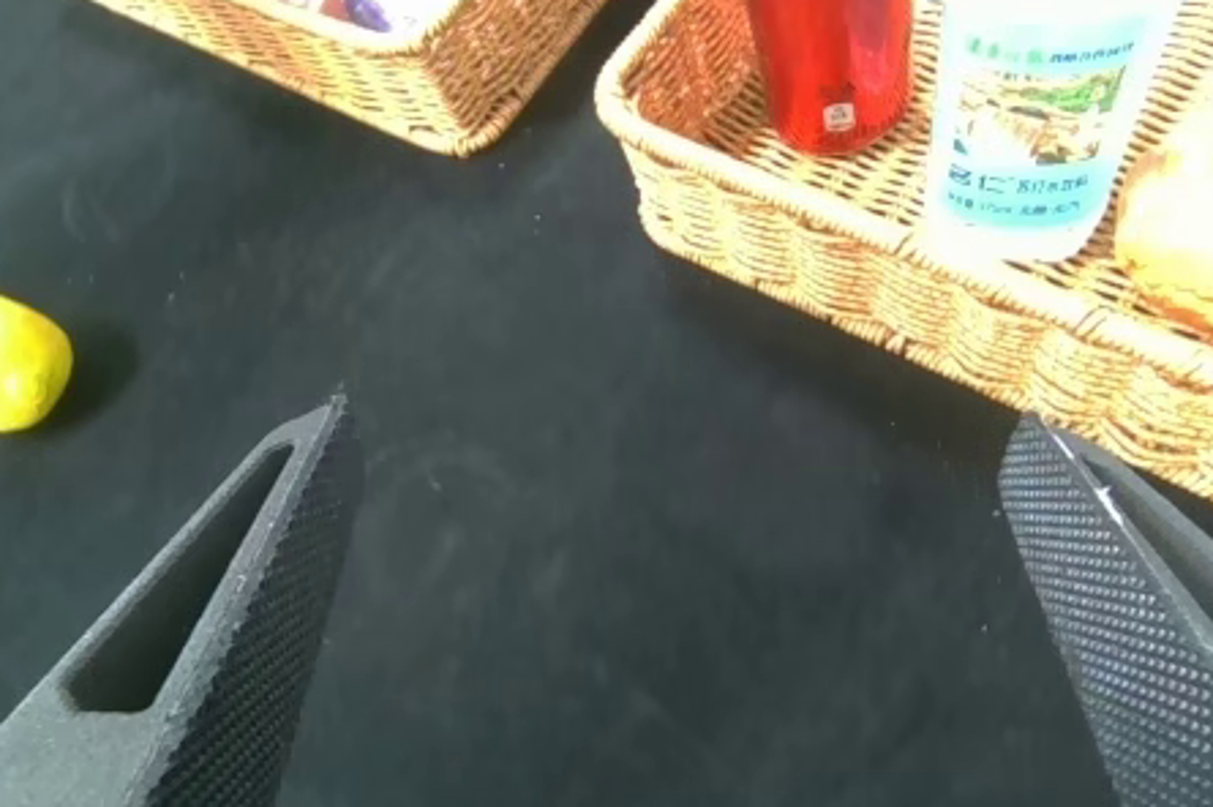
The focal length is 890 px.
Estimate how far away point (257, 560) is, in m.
0.097
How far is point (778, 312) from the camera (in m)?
0.341
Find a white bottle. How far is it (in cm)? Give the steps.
Location: (1053, 44)
Edge pixels: (936, 105), (1132, 124)
Apparent size = sqrt((1132 - 936)^2 + (124 - 105)^2) = 197 px
True size ≈ 5.5 cm
Distance = focal length * true size / apparent size = 890 * 5.5 / 197 = 24.8 cm
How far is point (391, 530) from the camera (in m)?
0.350
